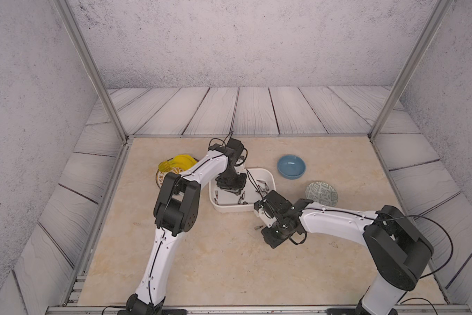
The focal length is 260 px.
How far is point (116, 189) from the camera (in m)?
1.063
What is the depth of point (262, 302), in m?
0.788
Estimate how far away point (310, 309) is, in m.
0.778
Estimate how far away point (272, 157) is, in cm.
115.4
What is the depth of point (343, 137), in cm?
123.8
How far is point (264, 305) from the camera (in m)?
0.783
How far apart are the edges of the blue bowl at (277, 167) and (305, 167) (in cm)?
11.5
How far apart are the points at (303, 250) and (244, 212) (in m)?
0.241
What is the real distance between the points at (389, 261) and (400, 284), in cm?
5.4
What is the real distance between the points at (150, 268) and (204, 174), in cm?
26.1
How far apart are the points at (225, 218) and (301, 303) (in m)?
0.360
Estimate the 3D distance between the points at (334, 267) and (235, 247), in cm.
32.5
